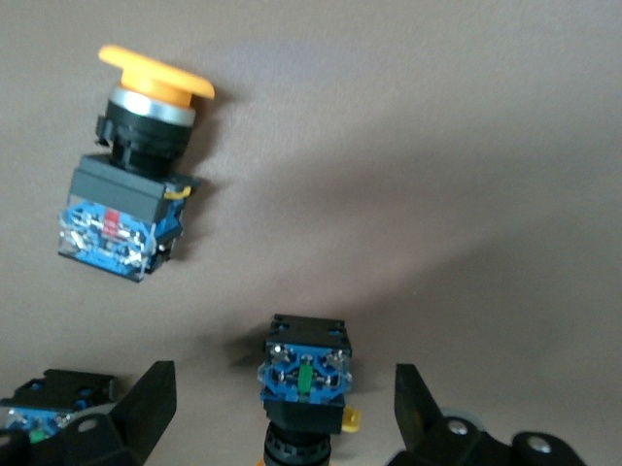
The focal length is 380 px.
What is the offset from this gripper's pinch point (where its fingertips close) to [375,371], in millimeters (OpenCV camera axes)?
(40, 4, 10)

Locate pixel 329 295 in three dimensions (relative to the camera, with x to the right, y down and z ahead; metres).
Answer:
(0.007, 0.027, 0.168)

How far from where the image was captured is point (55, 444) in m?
0.101

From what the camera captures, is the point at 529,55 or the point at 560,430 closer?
the point at 529,55

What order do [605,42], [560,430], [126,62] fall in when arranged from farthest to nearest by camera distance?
[560,430] → [605,42] → [126,62]

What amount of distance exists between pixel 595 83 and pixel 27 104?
0.767 feet

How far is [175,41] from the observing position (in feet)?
0.497

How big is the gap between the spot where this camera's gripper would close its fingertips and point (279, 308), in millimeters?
28

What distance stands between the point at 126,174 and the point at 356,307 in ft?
0.351

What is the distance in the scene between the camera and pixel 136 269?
0.142 m

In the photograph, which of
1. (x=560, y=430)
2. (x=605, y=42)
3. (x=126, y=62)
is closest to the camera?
(x=126, y=62)

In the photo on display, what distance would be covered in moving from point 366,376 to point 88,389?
0.122 m

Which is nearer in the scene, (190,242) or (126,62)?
(126,62)

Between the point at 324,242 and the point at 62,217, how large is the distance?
0.332 feet

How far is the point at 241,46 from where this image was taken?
151 mm

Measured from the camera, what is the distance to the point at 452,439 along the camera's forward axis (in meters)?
0.099

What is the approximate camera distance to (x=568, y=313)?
6.53 inches

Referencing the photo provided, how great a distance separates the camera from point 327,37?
149 millimetres

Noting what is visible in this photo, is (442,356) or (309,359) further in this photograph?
(442,356)

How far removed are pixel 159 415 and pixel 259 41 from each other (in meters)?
0.148

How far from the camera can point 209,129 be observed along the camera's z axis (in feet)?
0.516

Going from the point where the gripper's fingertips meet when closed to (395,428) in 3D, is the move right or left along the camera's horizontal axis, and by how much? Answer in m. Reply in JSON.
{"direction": "right", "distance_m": 0.050}

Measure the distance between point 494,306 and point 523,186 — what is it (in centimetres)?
5.3

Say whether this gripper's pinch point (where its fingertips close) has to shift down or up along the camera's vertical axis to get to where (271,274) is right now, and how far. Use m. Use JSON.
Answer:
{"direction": "up", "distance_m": 0.042}

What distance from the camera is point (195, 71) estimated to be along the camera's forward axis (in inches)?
6.04

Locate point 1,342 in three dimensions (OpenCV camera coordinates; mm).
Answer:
(-148, 51, 177)

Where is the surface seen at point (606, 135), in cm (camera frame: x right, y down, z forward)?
(12.0, -4.1, 15.2)
